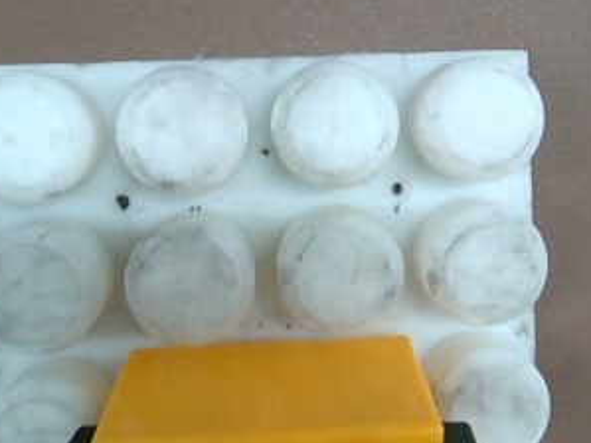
Query: Please determine how far apart the yellow block at (263, 426) and the spot at (151, 438) are. In inches, please.
Result: 0.8 inches
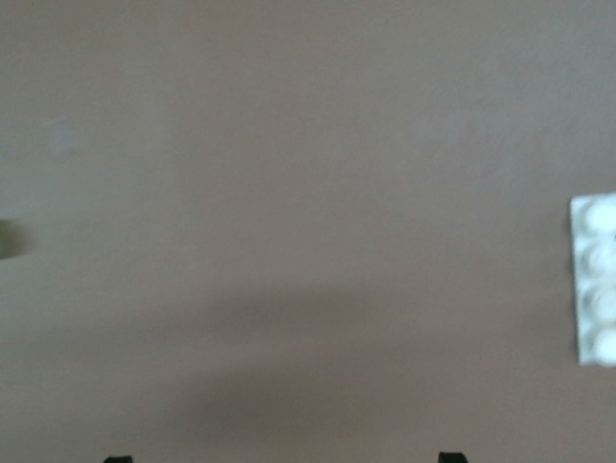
Query: Please determine how far apart the spot at (267, 368) and the spot at (276, 442) are. In inches, please.
Result: 2.6 inches
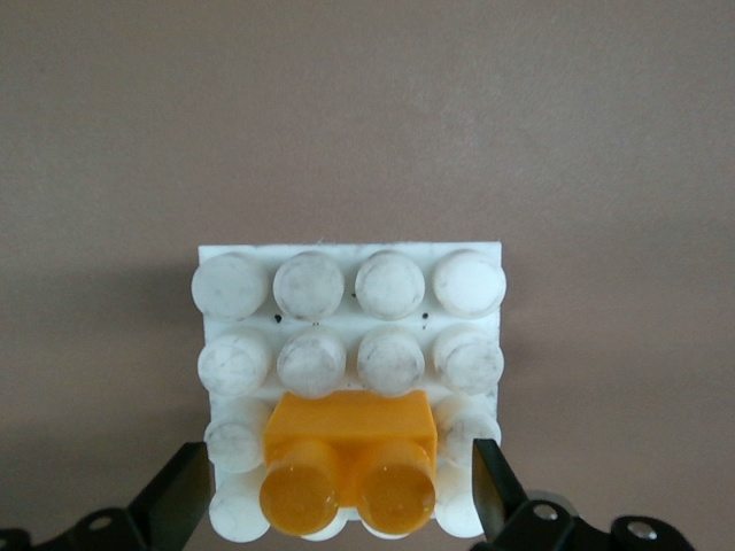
Query: Please determine how far apart the spot at (562, 28) and the yellow block at (348, 459) are. In inches, please.
Result: 7.4 inches
